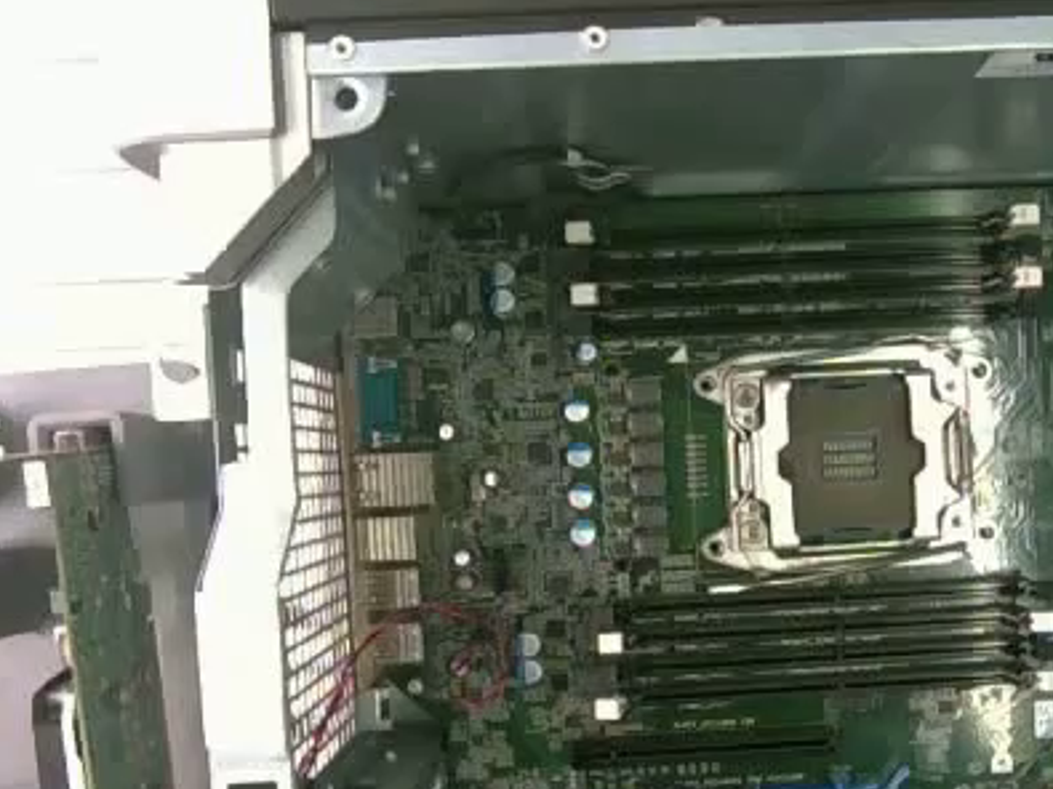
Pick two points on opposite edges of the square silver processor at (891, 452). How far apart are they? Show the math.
Real size ~ 9.0 cm
Opposite edges: (730, 466), (988, 445)
Size in pixels = sqrt((988 - 730)**2 + (466 - 445)**2) = 259 px
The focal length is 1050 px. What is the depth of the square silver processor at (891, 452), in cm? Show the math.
Distance = focal length * real size / size in pixels = 1050 * 9.0 / 259 = 36.5 cm
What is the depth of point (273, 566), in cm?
21.0
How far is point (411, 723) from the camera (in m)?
0.355
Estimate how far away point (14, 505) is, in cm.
36.5
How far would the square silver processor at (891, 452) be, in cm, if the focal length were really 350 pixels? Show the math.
Distance = focal length * real size / size in pixels = 350 * 9.0 / 259 = 12.2 cm
